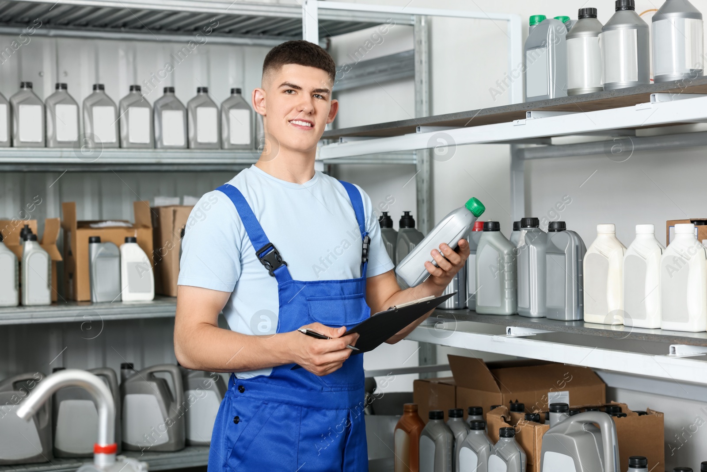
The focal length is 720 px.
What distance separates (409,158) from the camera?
296cm

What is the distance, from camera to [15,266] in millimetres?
2580

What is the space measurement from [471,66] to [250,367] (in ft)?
5.49

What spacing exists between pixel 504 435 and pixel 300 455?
51 centimetres

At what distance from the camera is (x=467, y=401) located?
2148 mm

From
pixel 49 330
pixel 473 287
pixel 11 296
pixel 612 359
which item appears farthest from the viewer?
pixel 49 330

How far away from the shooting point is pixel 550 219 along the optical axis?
2369 millimetres

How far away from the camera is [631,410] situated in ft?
6.59

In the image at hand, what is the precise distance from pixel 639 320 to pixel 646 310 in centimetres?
3

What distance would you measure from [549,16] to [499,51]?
0.94 ft

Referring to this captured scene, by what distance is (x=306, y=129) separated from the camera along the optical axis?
1688 mm

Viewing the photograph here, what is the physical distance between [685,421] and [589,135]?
0.81 m

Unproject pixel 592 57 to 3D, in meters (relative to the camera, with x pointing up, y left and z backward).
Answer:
(0.42, -0.56, -1.70)

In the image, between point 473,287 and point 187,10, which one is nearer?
point 473,287

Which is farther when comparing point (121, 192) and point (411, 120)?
point (121, 192)

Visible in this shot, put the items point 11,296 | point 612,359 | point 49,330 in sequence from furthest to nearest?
point 49,330, point 11,296, point 612,359

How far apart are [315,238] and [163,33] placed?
6.29 ft

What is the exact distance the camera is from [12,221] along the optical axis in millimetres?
2926

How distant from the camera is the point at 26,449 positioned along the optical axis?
251 centimetres

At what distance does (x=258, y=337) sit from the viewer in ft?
4.92

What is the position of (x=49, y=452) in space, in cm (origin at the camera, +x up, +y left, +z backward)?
(-77, 108, -258)

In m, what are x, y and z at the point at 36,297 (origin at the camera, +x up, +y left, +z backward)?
(-0.22, 1.15, -2.61)

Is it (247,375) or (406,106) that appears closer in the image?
(247,375)
